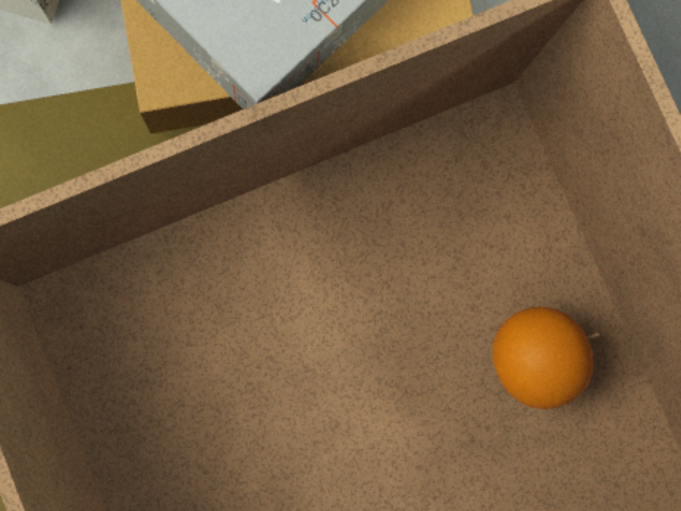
Estimate depth: the spot at (367, 163). Reply in plain English. The camera sees the spot at (367, 163) at a depth of 82 cm.
What's the camera's distance to the box seen at (282, 0)? Reply in plain English. The box seen at (282, 0) lies at roughly 70 cm from the camera.
What distance is the spot at (661, 364) from the camera at? Reply in plain English. By my estimate, the spot at (661, 364) is 78 cm from the camera.
what depth is the spot at (631, 294) at
Reply in plain English. The spot at (631, 294) is at a depth of 78 cm.
Depth to the spot at (540, 28), please. Reply in plain English. From the viewpoint of this photo, the spot at (540, 28) is 68 cm away.
Give me the depth of the spot at (298, 485). Reply in plain English. Looking through the camera, the spot at (298, 485) is about 79 cm away.
Roughly how far is the box seen at (282, 0) from the spot at (488, 373) in the actual scene? Reply in plain English. The box seen at (282, 0) and the spot at (488, 373) sit about 30 cm from each other.
